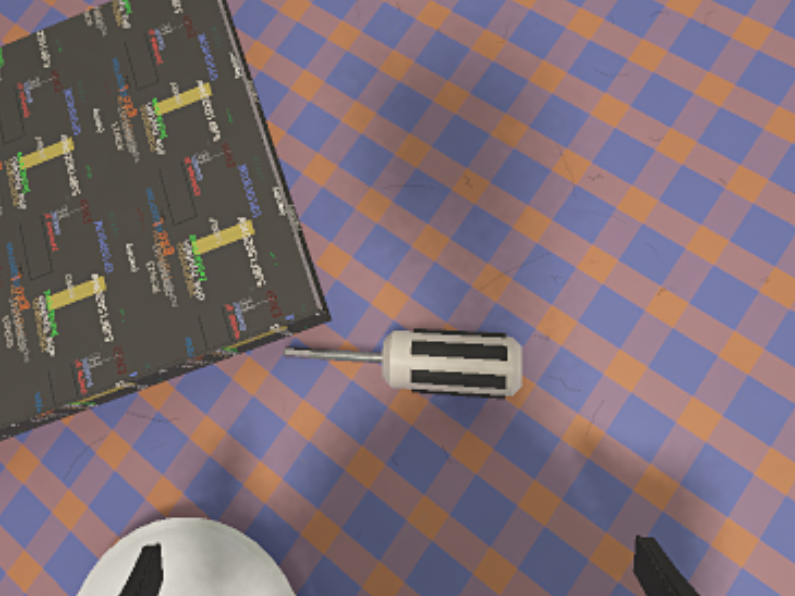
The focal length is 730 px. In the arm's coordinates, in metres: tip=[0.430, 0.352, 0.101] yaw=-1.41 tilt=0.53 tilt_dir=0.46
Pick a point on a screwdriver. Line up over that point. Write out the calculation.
Screwdriver: at (441, 362)
Going straight down, the gripper lands at: (426, 499)
Offset right in the picture ≈ 0.008 m
Offset up in the picture ≈ 0.045 m
Picture right, in the arm's axes = (cos(yaw), sin(yaw)) = (cos(-1.41), sin(-1.41)) = (0.160, -0.987)
Picture up, in the arm's axes = (-sin(yaw), cos(yaw)) = (0.987, 0.160)
Move = offset right × picture right + offset up × picture up = 0.008 × (0.160, -0.987) + 0.045 × (0.987, 0.160) = (0.046, -0.001) m
New position = tip + move = (0.430, 0.352) + (0.046, -0.001) = (0.476, 0.351) m
Length of the move = √(0.046² + (-0.001)²) = 0.046 m
Lined up before moving (within 0.02 m)? 0.046 ≥ 0.02, so no
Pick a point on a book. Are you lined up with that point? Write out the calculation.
Book: at (25, 242)
Going straight down, the gripper lands at: (426, 499)
Offset right in the picture ≈ -0.146 m
Offset up in the picture ≈ 0.094 m
Picture right, in the arm's axes = (cos(yaw), sin(yaw)) = (cos(-1.41), sin(-1.41)) = (0.160, -0.987)
Picture up, in the arm's axes = (-sin(yaw), cos(yaw)) = (0.987, 0.160)
Move = offset right × picture right + offset up × picture up = -0.146 × (0.160, -0.987) + 0.094 × (0.987, 0.160) = (0.069, 0.159) m
New position = tip + move = (0.430, 0.352) + (0.069, 0.159) = (0.499, 0.511) m
Length of the move = √(0.069² + 0.159²) = 0.173 m
Lined up (within 0.02 m)? 0.173 ≥ 0.02, so no
